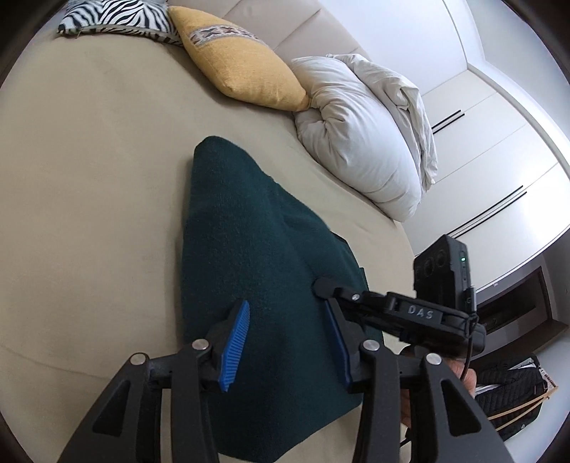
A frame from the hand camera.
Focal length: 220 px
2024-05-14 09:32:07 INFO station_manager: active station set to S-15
What's the range from the camera to pixel (347, 194)? In cm, please.
Answer: 51 centimetres
Tell me the distance from the viewpoint to pixel (229, 301). In cm, please.
Answer: 11 centimetres
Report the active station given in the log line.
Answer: Station S-15
What's the depth to the white pillow at (363, 142)? In cm, please.
Answer: 42 centimetres
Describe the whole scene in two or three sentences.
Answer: A dark green piece of fabric lies on a bed with a plain beige cover, with a black gripper with blue-tipped fingers in front of it. A yellow cushion, a black-and-white striped item and puffy white bedding are at the far side of the bed. White cabinets or drawers and an open shelf stand to the right.
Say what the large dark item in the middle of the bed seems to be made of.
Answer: It seems to be made of soft, dark fabric.
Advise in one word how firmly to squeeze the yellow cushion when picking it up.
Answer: Gently
